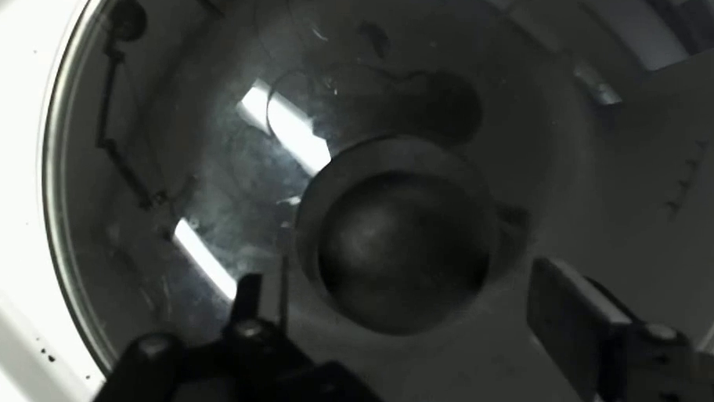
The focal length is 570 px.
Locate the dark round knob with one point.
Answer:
(404, 248)

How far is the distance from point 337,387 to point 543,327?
0.084 metres

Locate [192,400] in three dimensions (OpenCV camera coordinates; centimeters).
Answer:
(-3.2, 3.9, 10.8)

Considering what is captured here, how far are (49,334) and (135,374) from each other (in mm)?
273

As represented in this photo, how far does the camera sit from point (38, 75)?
0.964ft

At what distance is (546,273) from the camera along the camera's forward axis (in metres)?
0.160

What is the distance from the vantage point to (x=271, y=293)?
13.9cm

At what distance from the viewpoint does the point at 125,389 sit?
0.098 meters

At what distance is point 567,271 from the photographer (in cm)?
15.5

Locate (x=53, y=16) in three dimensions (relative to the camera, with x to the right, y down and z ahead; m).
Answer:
(-0.157, -0.096, 0.287)

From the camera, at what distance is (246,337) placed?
4.58 inches

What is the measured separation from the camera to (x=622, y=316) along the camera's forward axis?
135 millimetres

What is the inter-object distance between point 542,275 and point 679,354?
0.150ft

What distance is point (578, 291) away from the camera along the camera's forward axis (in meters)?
0.146

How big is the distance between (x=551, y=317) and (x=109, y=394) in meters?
0.112
